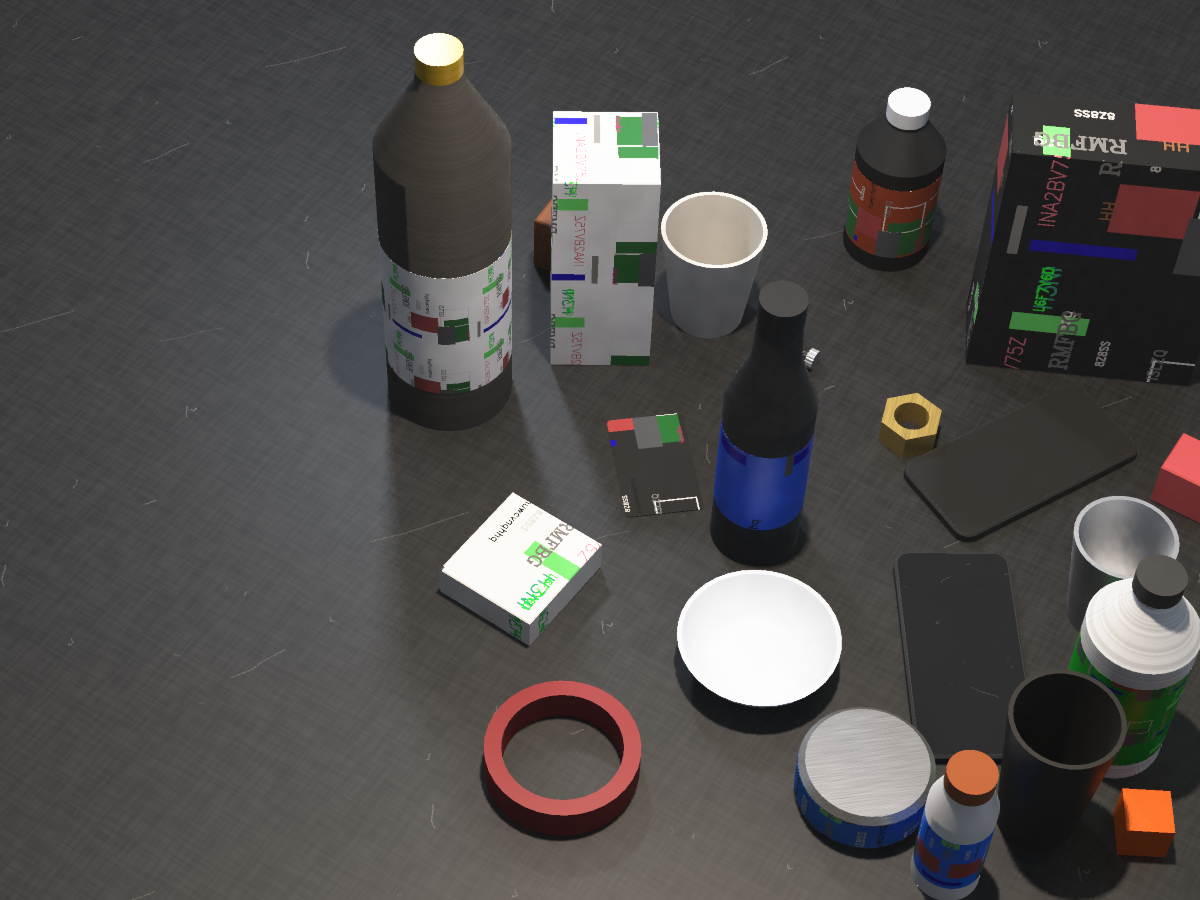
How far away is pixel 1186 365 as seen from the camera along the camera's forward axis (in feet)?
5.52

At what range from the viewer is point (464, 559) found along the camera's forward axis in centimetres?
155.4

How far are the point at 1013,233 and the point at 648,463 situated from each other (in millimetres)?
293

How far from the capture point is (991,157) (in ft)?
6.05

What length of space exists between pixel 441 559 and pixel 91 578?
23.1cm

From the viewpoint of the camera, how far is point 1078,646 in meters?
1.44

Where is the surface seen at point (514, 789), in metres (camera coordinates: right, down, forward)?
(-0.052, 0.207, 1.448)

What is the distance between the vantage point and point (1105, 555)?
1563 millimetres

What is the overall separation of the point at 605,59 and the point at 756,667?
594 millimetres

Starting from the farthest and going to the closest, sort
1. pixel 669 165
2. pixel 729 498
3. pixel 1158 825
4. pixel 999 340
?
1. pixel 669 165
2. pixel 999 340
3. pixel 729 498
4. pixel 1158 825

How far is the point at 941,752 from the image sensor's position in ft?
4.89

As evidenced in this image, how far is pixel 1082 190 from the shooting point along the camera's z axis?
156.4cm

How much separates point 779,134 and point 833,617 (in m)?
0.48

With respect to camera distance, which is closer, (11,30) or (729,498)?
(729,498)

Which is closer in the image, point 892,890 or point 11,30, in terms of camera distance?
point 892,890

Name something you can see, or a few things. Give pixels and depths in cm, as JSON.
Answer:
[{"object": "cup", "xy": [1061, 734], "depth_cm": 144.3}]

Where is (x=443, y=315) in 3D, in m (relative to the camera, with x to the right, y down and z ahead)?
(-0.103, -0.089, 1.563)

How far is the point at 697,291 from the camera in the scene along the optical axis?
1671 mm
